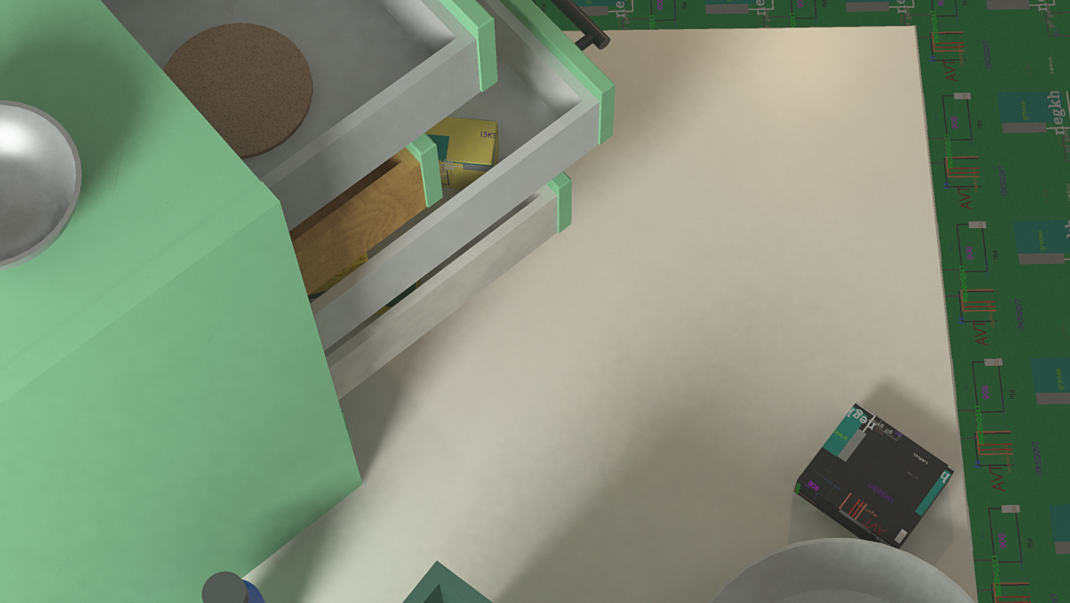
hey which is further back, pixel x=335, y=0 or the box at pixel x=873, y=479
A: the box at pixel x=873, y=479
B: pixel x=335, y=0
A
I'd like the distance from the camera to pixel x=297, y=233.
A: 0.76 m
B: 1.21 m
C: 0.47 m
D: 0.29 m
B
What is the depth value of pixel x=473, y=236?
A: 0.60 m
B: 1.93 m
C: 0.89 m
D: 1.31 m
D
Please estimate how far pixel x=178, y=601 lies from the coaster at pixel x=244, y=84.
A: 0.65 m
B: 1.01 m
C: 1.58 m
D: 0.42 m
D
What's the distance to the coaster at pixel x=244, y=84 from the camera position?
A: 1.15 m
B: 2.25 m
A
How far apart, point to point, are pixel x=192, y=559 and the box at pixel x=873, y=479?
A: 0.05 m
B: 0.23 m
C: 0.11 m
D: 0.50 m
D
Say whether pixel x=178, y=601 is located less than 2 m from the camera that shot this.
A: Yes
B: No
A
